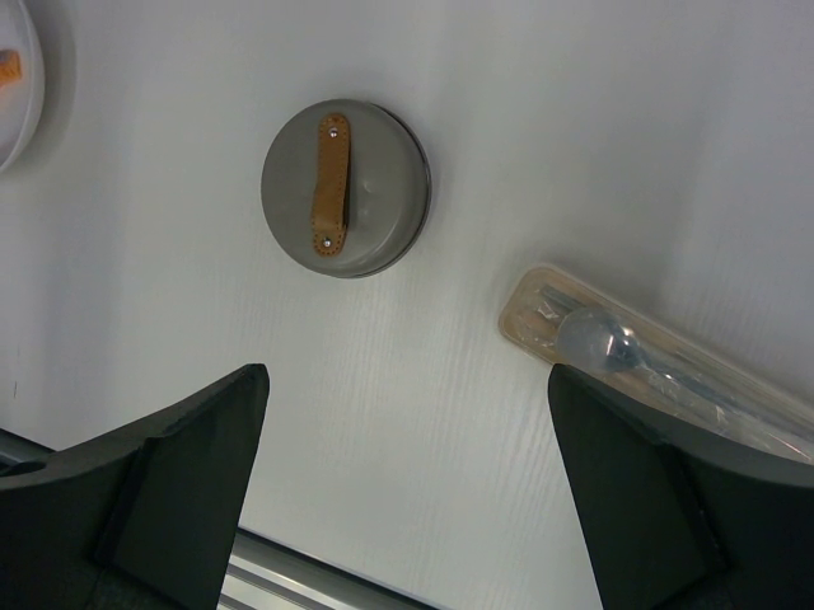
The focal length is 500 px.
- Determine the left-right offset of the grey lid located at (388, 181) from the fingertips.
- left by 1.1 cm
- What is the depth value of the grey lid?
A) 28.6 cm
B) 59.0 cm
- A
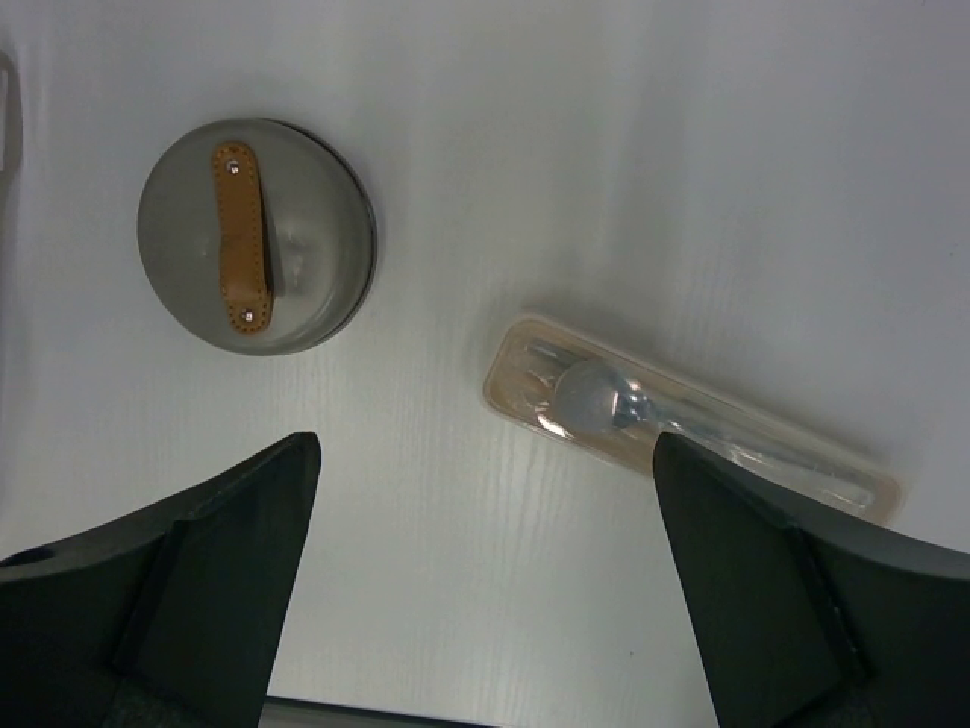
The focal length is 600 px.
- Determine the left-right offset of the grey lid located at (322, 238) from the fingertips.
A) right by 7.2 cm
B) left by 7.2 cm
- B
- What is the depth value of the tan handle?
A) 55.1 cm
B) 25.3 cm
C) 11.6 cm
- B
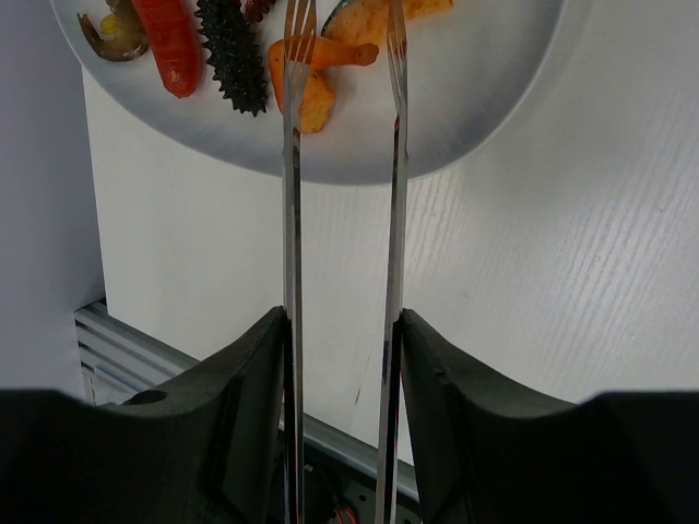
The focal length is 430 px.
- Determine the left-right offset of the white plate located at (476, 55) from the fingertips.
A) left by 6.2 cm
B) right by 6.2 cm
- B
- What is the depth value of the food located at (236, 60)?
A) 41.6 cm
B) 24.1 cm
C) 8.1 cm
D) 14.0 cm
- B
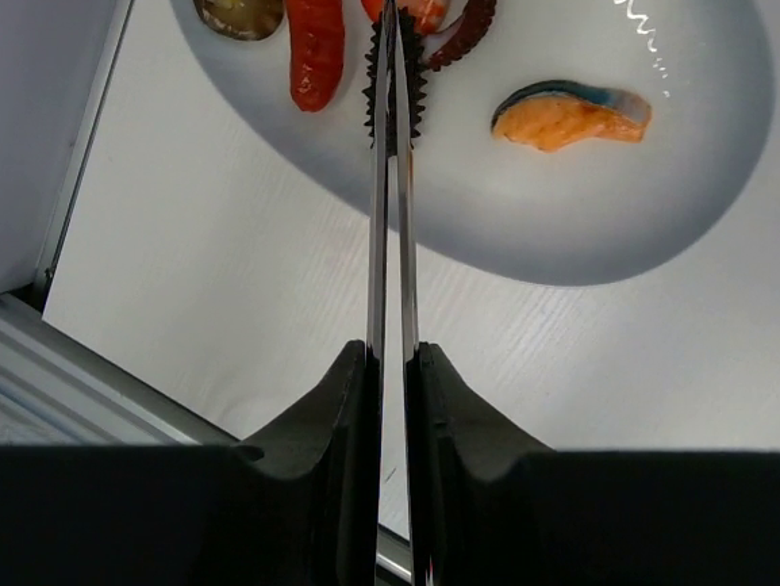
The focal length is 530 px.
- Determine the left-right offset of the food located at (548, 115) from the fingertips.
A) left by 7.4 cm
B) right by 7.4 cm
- B
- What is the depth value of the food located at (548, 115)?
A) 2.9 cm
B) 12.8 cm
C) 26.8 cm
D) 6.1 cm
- C
